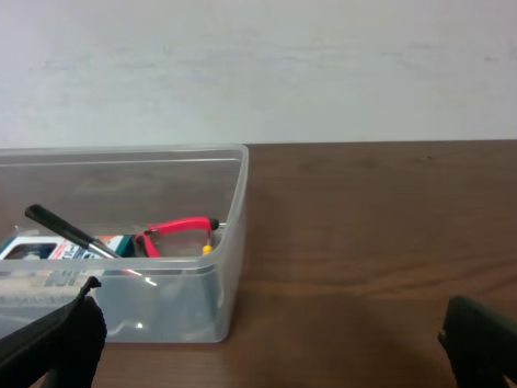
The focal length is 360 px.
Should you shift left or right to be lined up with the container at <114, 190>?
left
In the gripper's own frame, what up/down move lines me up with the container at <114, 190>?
93 millimetres down
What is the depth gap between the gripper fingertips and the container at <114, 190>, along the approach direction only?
302 millimetres
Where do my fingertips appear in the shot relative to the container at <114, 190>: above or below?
below
